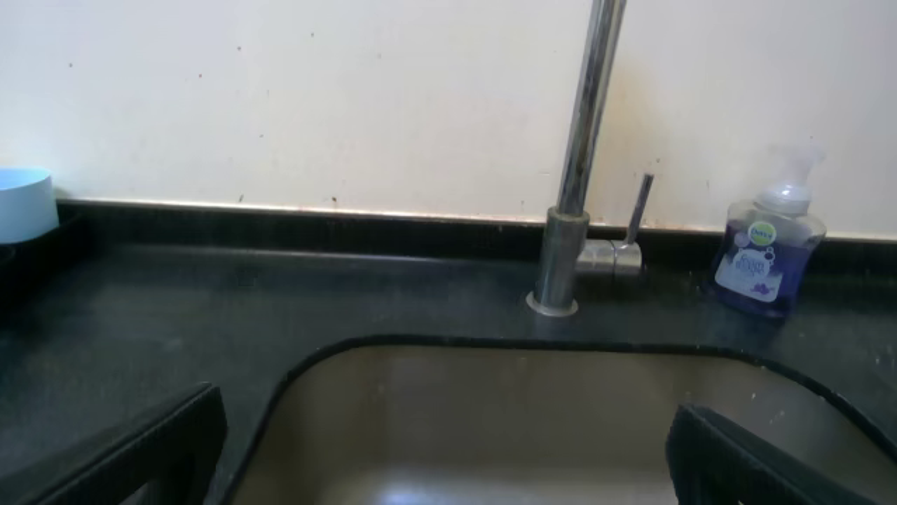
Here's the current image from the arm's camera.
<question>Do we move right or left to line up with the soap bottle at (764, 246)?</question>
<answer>right</answer>
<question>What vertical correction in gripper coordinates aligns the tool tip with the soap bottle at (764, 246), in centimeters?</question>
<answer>down 11.7 cm</answer>
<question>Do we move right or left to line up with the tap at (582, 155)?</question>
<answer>right</answer>
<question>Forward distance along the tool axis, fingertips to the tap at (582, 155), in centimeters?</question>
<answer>29.9 cm</answer>
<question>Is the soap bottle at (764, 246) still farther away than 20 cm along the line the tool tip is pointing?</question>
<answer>yes</answer>
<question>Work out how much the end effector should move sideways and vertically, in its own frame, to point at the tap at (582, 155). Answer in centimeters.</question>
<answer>right 10.4 cm / down 2.7 cm</answer>
